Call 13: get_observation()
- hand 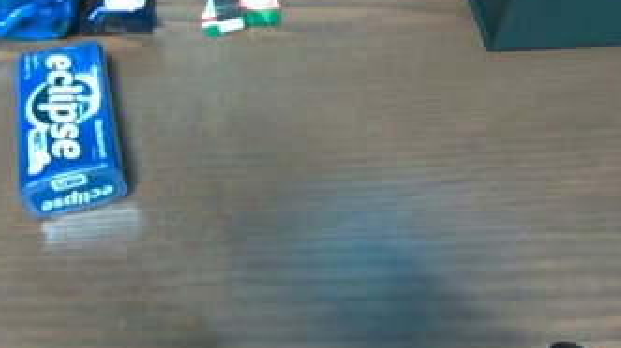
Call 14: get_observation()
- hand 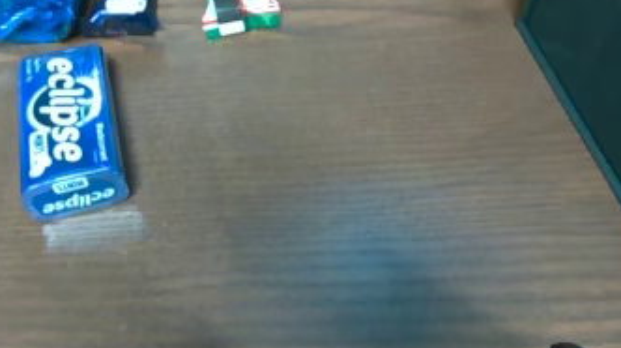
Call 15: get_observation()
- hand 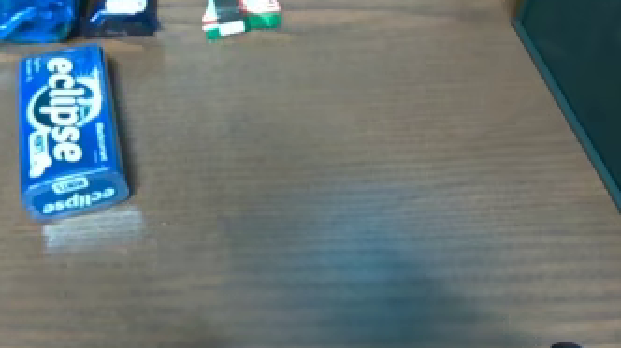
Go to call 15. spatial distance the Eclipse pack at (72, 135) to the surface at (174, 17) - 10.5 cm
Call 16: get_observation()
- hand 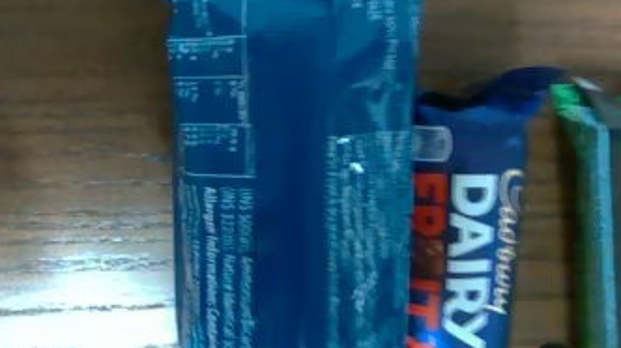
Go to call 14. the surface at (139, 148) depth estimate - 26.2 cm
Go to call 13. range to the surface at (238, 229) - 23.9 cm
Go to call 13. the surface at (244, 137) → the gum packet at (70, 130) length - 7.3 cm
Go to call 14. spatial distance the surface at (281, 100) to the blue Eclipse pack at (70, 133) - 9.6 cm
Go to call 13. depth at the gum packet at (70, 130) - 23.4 cm
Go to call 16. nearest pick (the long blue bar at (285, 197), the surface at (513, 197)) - The long blue bar at (285, 197)
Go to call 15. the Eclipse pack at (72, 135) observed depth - 23.4 cm
